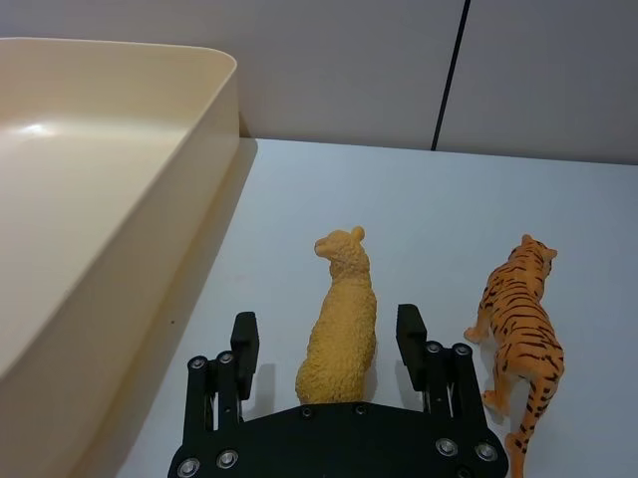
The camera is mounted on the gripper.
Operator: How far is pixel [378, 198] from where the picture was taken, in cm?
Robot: 32.2 centimetres
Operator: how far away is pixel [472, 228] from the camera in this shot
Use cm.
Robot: 30.1 centimetres
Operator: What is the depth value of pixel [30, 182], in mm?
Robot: 326 millimetres
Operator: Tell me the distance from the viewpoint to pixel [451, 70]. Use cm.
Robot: 33.0 centimetres
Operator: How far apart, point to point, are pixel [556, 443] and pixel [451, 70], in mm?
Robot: 282 millimetres
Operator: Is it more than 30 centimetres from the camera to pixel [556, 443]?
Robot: no
